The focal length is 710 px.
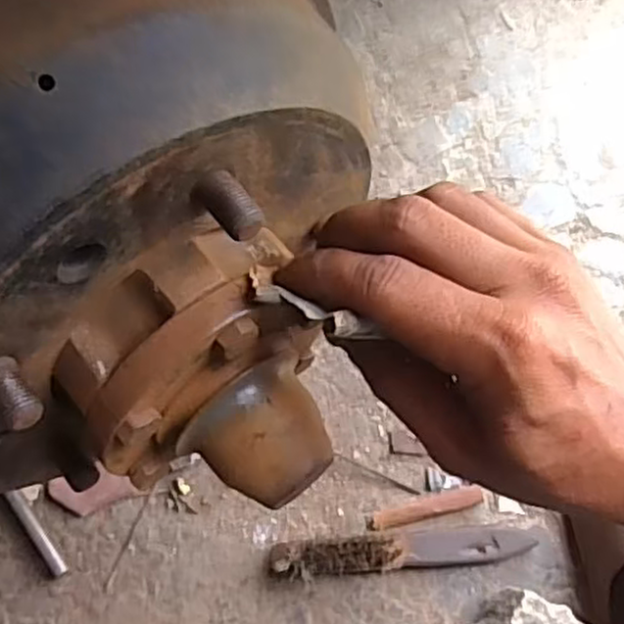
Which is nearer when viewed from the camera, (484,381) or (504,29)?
(484,381)

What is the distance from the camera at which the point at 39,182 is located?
0.200 m

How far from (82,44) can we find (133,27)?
0.61 inches

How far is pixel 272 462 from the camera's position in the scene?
0.267 meters

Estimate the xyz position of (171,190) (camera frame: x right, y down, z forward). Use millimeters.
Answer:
(-46, -40, 231)

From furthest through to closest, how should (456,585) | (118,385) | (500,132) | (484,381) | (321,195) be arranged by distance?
(500,132) > (456,585) > (321,195) > (118,385) > (484,381)

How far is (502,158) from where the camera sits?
2.559 ft

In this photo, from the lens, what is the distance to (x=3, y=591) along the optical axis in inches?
25.57

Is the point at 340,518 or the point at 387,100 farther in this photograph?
the point at 387,100

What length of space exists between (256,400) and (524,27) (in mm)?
724

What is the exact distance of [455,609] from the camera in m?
0.645

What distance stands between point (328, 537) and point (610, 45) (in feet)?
2.087

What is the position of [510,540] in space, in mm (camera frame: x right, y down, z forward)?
(178, 204, 645)

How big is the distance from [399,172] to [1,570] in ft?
1.825

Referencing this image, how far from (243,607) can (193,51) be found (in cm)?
55.2

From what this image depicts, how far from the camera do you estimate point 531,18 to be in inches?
32.85

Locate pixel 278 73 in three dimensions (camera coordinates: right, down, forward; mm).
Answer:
(-11, -81, 238)

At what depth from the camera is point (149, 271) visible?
0.254 m

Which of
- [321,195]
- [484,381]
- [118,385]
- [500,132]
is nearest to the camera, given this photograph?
[484,381]

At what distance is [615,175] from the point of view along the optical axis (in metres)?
0.763

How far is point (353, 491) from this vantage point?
2.237 ft

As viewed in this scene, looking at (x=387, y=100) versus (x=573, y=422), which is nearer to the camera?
(x=573, y=422)

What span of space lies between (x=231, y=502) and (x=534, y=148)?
49.4 centimetres
